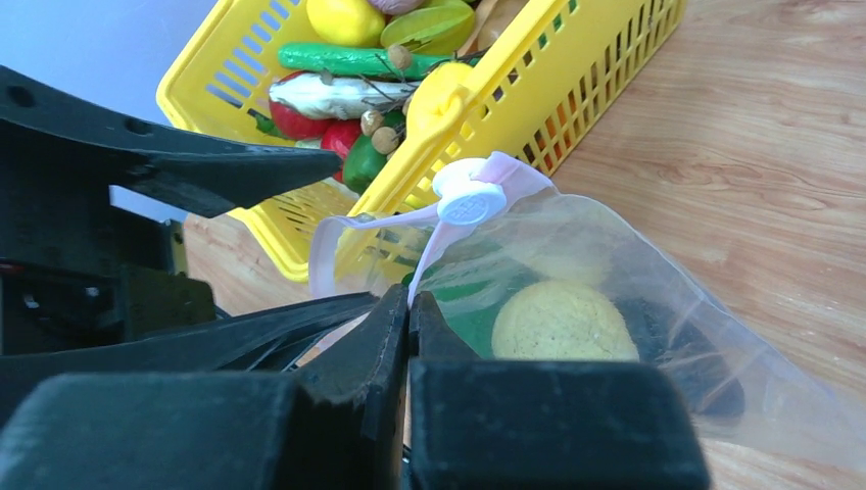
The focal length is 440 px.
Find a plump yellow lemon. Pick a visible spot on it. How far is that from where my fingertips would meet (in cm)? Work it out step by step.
Where the fingertips would meet: at (411, 295), depth ≈ 14.9 cm
Plump yellow lemon: at (347, 22), depth ≈ 43.1 cm
Ahead = object depth - fingertip depth = 43.1 - 14.9 = 28.2 cm
Right of the fingertips ≈ -7.4 cm
Down from the fingertips ≈ -23.5 cm
Straight-line distance = sqrt(ahead^2 + right^2 + down^2) = sqrt(28.2^2 + (-7.4)^2 + (-23.5)^2) = 37.4 cm
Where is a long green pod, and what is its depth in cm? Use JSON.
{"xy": [310, 56], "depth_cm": 45.0}
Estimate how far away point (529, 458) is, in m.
0.030
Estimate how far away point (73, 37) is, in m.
0.606
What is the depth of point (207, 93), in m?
0.455
